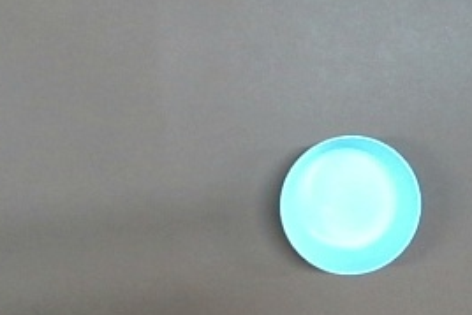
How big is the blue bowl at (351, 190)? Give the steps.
True size ≈ 12.0 cm
Edges: (280, 205), (420, 205)
Size in pixels = 420 − 280 = 140 px
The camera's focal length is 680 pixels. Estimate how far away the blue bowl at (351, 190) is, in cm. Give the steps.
Depth = focal length × true size / size in pixels = 680 × 12.0 / 140 = 58.3 cm
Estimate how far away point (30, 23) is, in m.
0.61
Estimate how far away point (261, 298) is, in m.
0.64
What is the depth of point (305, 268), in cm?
63.1
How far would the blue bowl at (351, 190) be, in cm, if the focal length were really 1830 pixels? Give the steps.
Depth = focal length × true size / size in pixels = 1830 × 12.0 / 140 = 156.9 cm
